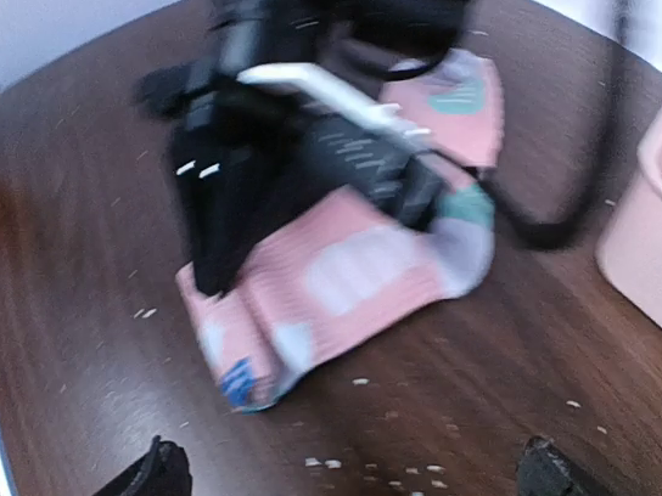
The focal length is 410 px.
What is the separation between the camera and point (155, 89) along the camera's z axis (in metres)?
0.168

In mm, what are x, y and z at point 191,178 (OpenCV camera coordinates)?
(-69, -34, 195)

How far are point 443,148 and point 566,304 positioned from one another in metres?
0.132

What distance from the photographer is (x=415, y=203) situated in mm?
129

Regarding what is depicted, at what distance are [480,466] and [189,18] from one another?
55.3 centimetres

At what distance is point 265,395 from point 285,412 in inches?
0.63

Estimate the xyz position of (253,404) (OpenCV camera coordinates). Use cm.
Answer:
(-3.5, 7.0, 17.4)

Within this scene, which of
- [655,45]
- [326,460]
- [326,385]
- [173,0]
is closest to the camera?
[326,460]

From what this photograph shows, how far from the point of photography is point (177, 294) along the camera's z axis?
8.78 inches

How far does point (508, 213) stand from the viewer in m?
0.243

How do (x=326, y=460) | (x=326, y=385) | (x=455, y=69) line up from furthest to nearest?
(x=455, y=69)
(x=326, y=385)
(x=326, y=460)

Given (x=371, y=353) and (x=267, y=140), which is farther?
(x=371, y=353)

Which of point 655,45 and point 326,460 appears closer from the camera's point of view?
point 326,460

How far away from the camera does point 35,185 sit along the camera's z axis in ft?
0.955

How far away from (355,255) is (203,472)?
13.4 cm

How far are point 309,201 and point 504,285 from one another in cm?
11.8

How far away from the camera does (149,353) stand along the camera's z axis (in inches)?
7.99

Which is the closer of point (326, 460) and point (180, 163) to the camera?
point (326, 460)

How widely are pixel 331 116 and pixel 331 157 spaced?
1.9 cm

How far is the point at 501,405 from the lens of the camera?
17.6 centimetres

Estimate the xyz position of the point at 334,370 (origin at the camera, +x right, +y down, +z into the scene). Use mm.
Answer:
(1, 59, 194)

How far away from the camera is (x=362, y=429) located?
17.6 cm

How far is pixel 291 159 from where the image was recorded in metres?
0.186
